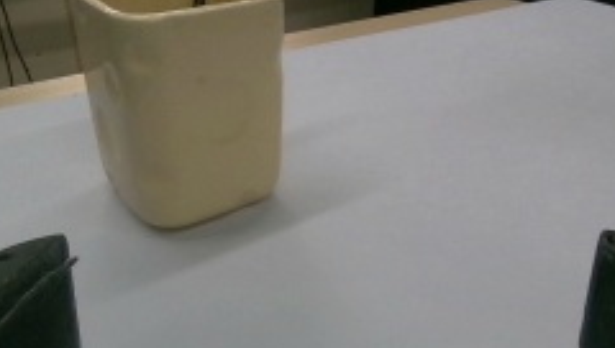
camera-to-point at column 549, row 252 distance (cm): 28.1
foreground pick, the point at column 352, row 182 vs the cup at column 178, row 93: cup at column 178, row 93
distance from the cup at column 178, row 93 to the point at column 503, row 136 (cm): 23.9
